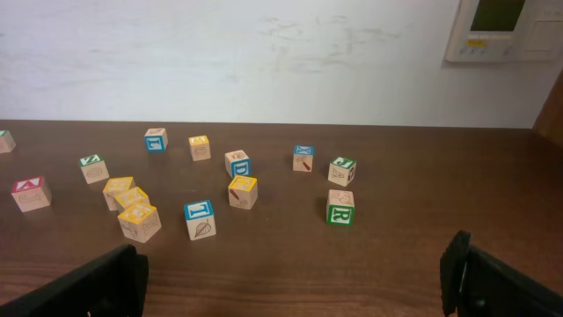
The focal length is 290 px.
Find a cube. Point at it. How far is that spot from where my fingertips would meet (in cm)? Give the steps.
Where the fingertips would meet: at (278, 262), depth ≈ 9.5 cm
Cube: at (30, 189), depth ≈ 35.8 cm
Ahead = object depth - fingertip depth = 35.8 - 9.5 = 26.3 cm
Right of the fingertips ≈ -31.5 cm
Down from the fingertips ≈ 0.6 cm
Distance = √(ahead² + right² + down²) = √(26.3² + (-31.5)² + 0.6²) = 41.0 cm
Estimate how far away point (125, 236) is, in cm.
33.2
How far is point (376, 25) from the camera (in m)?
0.53
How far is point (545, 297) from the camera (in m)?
0.06
